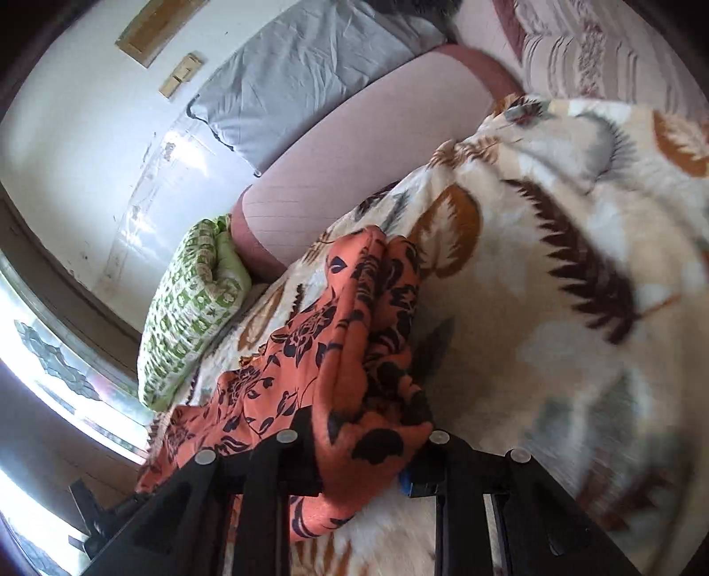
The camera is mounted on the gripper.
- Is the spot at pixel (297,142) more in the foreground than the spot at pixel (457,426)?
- No
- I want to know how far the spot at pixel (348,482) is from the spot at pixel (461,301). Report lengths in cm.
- Approx. 18.3 centimeters
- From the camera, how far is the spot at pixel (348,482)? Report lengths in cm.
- Approx. 7.2 centimeters
